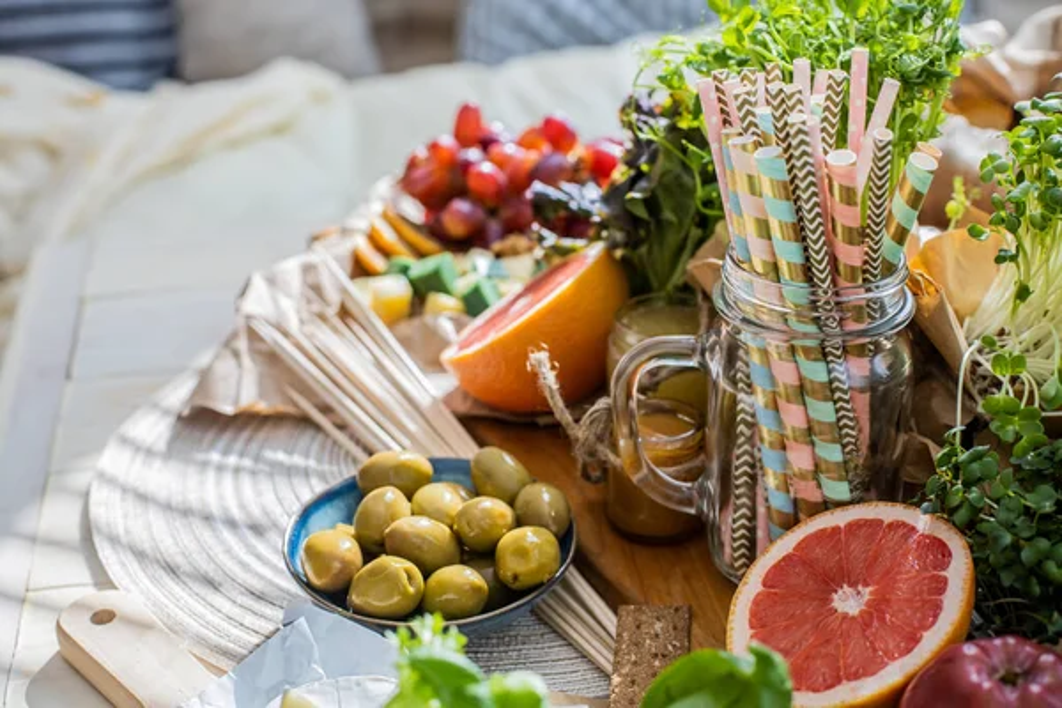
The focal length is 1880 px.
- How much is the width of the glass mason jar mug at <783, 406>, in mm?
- Maybe 93 millimeters.
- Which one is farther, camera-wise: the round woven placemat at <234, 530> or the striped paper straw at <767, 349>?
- The round woven placemat.
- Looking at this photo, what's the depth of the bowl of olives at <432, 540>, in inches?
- Approximately 30.6 inches.
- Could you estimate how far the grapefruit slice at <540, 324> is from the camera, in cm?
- Approximately 89.7 centimeters.
